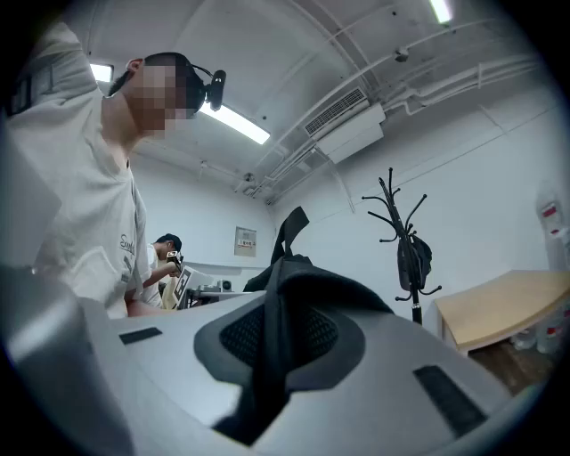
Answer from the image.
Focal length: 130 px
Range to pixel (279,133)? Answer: Approximately 6.6 feet.
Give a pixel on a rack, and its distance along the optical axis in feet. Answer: (394,215), 2.1 feet
